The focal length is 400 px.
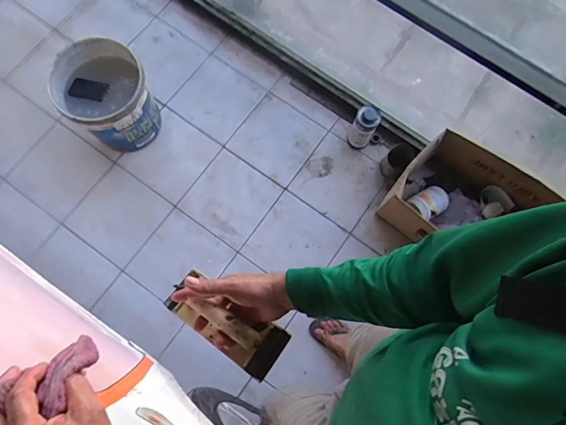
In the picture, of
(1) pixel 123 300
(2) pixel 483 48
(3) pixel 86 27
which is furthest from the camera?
(3) pixel 86 27

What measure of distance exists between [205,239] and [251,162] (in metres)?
0.362

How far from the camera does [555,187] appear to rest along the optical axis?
1.800 meters

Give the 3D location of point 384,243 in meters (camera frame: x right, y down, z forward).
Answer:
(0.392, 0.119, 1.546)

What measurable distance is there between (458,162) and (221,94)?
38.44 inches

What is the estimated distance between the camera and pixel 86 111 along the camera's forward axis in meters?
1.358

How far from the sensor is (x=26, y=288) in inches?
36.61

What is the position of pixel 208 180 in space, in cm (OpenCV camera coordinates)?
(-29.1, -12.5, 156.6)

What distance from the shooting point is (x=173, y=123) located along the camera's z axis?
165.7cm

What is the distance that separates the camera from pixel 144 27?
1.739 metres

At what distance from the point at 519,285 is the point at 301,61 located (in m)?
1.500

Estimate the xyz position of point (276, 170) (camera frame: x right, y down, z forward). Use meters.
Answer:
(-0.027, -0.167, 1.581)

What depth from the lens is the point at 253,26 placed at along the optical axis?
168.3 cm

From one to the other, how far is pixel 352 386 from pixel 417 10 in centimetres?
93.7

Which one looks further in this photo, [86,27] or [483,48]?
[86,27]

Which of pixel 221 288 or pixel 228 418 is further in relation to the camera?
pixel 228 418

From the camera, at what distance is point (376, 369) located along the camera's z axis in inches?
17.95

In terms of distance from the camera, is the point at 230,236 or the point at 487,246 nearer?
the point at 487,246

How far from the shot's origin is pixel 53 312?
89.3 cm

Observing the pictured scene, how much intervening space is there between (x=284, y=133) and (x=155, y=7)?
0.890 meters

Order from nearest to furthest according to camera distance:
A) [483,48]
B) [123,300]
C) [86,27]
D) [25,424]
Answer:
[25,424]
[483,48]
[123,300]
[86,27]

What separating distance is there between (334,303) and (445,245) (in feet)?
0.538

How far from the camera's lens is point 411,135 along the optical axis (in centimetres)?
154.8
